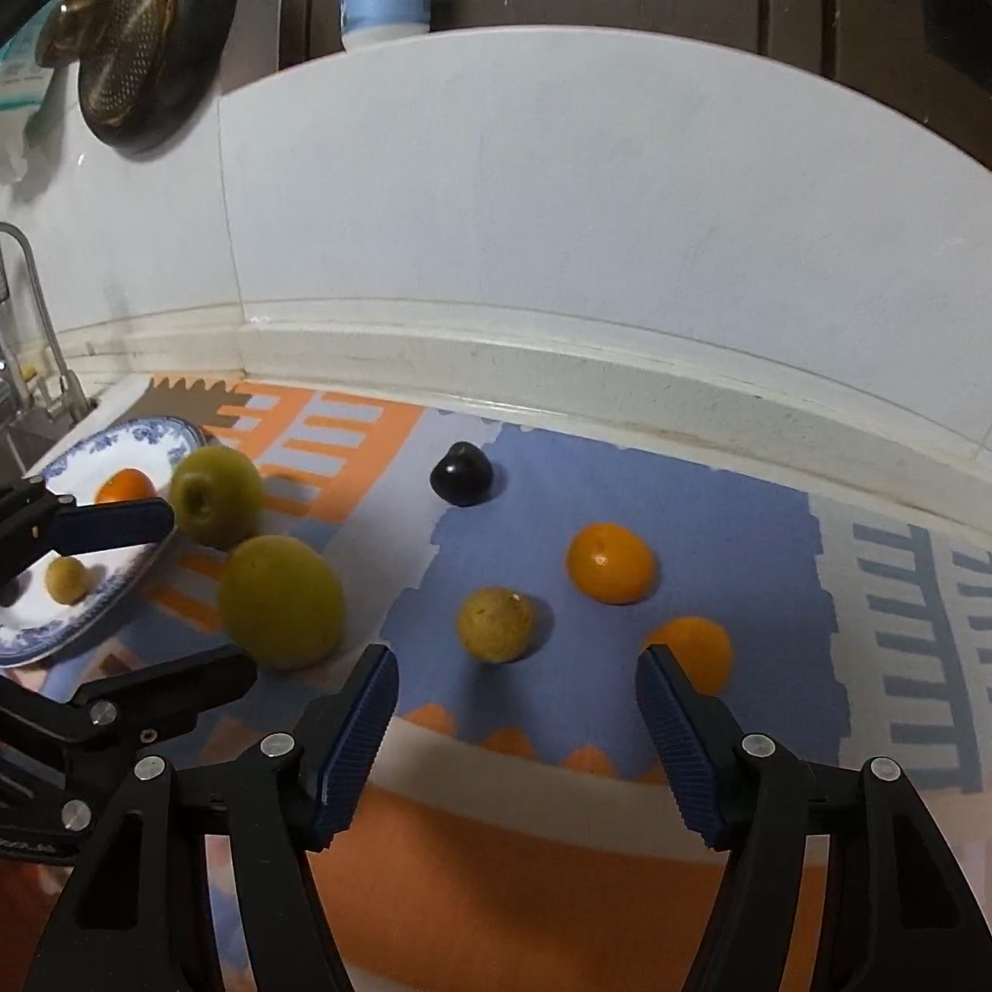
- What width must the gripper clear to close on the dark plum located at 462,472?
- 3.0 cm.
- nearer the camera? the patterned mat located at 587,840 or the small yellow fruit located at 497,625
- The patterned mat.
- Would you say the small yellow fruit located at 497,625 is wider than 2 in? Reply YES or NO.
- NO.
